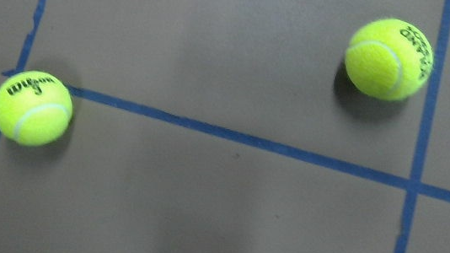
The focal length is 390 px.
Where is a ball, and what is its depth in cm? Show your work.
Pixel: (32, 100)
Edges: (32, 71), (32, 145)
Size in pixels = 145 - 71 = 74 px
True size ≈ 6.8 cm
Distance from the camera = focal length × true size / size in pixels = 390 × 6.8 / 74 = 35.8 cm
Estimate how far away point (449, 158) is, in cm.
35.2
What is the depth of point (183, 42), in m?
0.398
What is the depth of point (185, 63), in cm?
39.4
